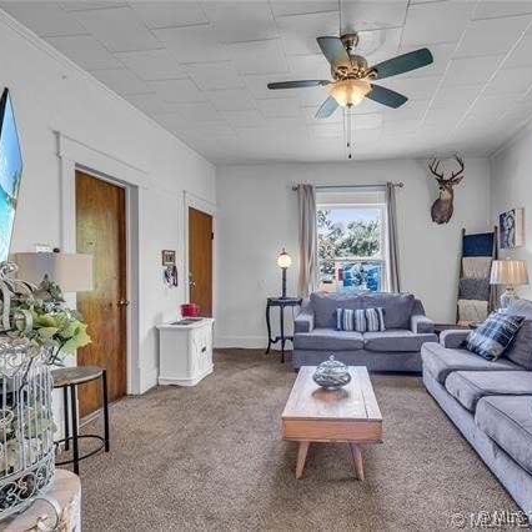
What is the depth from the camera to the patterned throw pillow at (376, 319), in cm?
480.1
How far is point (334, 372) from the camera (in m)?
2.742
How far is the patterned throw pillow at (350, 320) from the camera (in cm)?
483.6
